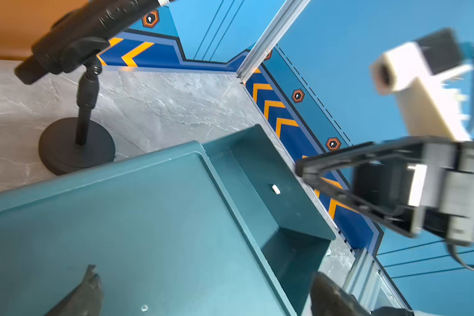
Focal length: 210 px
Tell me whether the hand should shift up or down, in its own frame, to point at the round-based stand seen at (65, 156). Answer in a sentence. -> It's down in the gripper's frame.
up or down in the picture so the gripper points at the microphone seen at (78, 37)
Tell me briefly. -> Up, in the image.
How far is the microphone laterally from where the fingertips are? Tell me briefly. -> For the microphone: 125 millimeters left.
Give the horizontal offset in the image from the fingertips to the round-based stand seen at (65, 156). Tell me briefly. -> Maybe 230 millimeters left.
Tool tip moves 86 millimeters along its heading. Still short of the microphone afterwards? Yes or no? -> Yes
